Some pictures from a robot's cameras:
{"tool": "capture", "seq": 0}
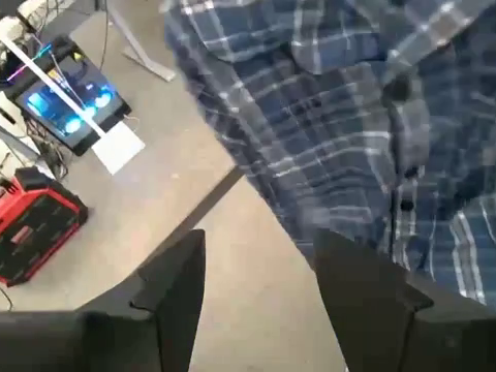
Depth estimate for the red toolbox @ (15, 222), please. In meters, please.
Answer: 1.4
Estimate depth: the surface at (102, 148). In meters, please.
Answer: 2.0
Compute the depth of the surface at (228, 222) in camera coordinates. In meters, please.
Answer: 1.4
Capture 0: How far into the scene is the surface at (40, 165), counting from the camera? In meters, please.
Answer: 2.0
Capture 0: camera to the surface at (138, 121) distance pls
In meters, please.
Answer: 2.0
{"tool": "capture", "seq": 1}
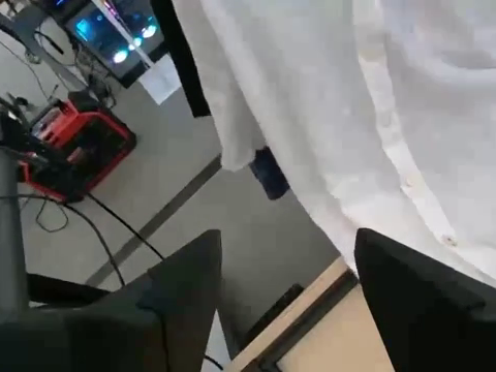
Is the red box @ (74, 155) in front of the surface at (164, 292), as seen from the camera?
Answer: no
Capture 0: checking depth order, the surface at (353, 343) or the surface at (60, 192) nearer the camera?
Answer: surface at (353, 343)
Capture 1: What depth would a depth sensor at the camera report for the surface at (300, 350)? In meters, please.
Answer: 0.5
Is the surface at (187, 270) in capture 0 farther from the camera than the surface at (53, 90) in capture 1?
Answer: no
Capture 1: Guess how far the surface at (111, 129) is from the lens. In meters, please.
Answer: 1.7
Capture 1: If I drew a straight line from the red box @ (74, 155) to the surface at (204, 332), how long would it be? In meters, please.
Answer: 1.8
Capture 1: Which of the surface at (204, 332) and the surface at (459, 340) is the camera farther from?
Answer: surface at (204, 332)
